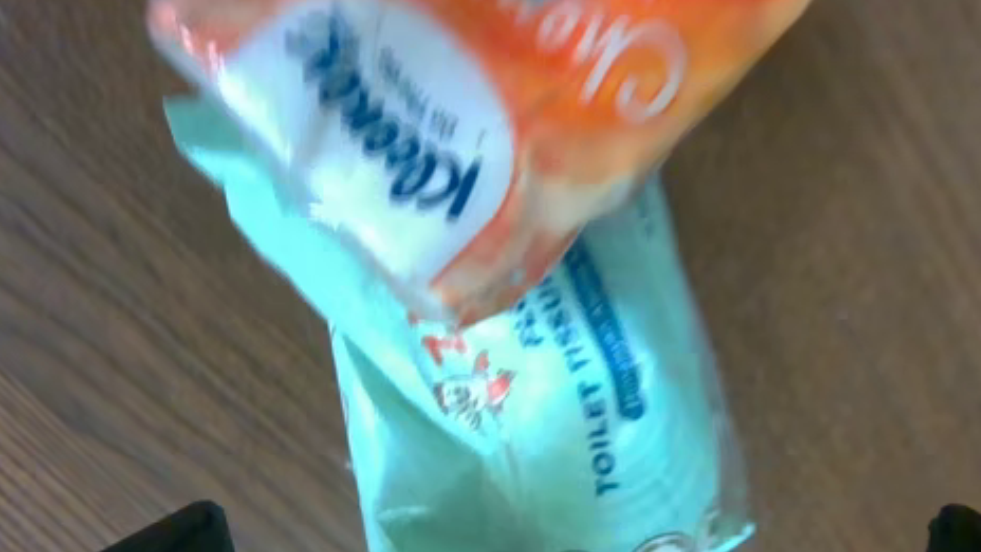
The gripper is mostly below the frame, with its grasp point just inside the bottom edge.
**Which side of the fingers is the green packet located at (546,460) on, and how far over?**
left 0.4cm

**Need depth of the green packet from the camera.**
12.1cm

